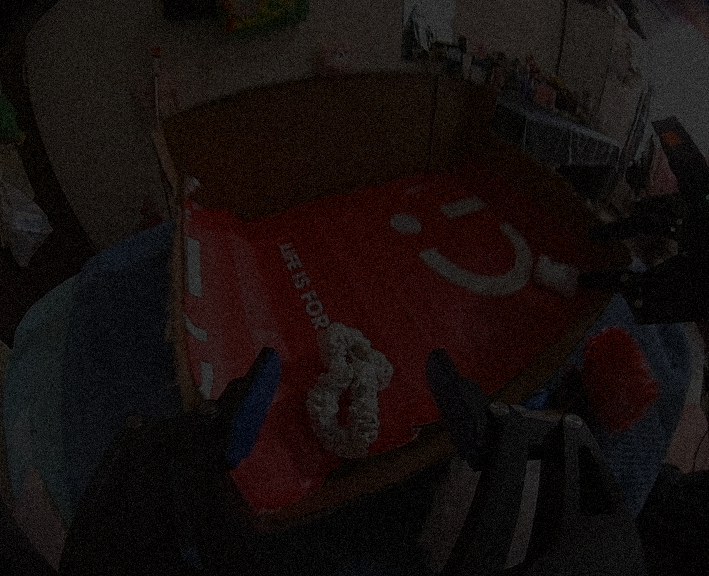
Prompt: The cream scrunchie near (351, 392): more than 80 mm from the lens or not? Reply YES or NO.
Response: YES

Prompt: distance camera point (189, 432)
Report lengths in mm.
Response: 60 mm

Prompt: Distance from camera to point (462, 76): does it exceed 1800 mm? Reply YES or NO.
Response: NO

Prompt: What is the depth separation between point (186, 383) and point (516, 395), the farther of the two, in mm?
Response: 21 mm

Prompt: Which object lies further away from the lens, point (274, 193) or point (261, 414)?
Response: point (274, 193)

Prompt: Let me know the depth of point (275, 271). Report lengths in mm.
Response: 227 mm

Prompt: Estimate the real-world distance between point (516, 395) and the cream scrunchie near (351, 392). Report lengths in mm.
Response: 97 mm

